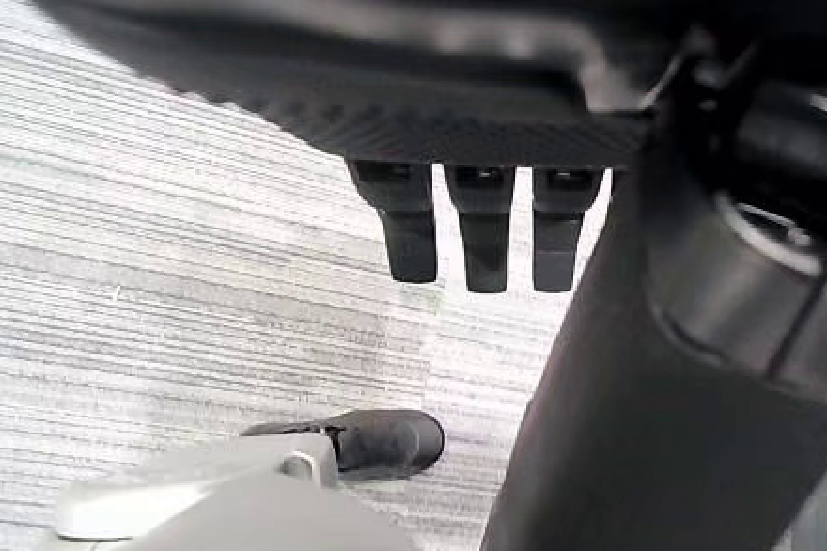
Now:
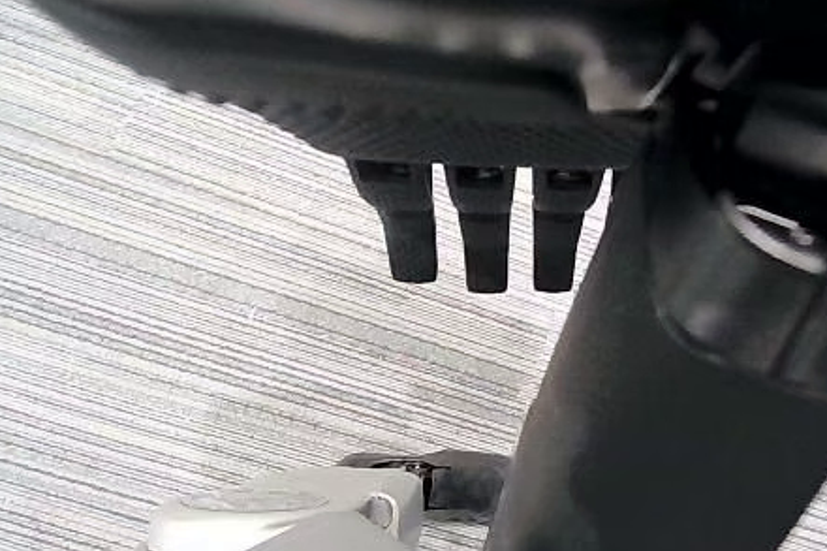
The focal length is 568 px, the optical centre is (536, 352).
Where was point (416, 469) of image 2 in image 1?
[322, 432]
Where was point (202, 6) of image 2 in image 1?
on the gripper
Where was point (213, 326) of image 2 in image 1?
[78, 313]
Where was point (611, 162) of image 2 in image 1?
on the gripper
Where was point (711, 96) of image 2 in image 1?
on the gripper
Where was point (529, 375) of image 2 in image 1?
[430, 333]
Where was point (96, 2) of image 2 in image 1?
on the gripper
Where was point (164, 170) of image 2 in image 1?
out of view
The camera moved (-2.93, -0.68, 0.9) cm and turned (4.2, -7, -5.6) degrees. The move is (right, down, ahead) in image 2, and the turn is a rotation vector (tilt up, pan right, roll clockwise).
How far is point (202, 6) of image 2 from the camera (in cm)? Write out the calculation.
Match in image 1: it moves with the camera, so can't triangulate
Depth by eye ≈ 4.5 cm
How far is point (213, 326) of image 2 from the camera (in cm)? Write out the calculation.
Match in image 1: (78, 313)
Lens distortion: small
Without the rotation = (78, 313) rotated by (-4.2, 7, 5.6) degrees = (188, 319)
Shift in x = 188 - 213 = -25 px
Pixels from centre = 188 - 536 = -348 px
Depth = (focal length · move right - pixels from centre · move ahead) / shift = (568 · (-2.93) - (-348) · 0.9) / (-25) = (-1664.24 - (-313.2)) / (-25) = -1351.04 / (-25) = 54.0 cm
